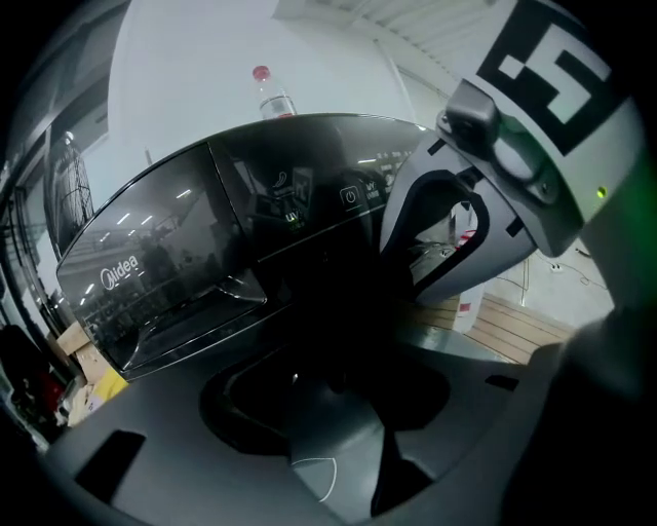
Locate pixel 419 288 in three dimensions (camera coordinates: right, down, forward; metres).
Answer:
(0.069, 0.019, 0.107)

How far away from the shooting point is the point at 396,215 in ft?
0.38

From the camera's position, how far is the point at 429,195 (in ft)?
0.35

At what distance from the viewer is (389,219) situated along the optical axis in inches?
4.83

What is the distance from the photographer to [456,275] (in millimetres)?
81

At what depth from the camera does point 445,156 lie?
0.07 m

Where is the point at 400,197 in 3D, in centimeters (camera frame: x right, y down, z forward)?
(5.7, -5.1, 11.0)

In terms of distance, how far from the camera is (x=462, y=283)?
79 millimetres

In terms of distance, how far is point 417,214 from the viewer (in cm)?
11.7

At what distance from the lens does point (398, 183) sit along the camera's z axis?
109 mm

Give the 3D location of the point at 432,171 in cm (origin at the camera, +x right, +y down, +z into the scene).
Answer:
(7.1, -6.3, 8.5)

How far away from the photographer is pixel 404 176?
10.3cm
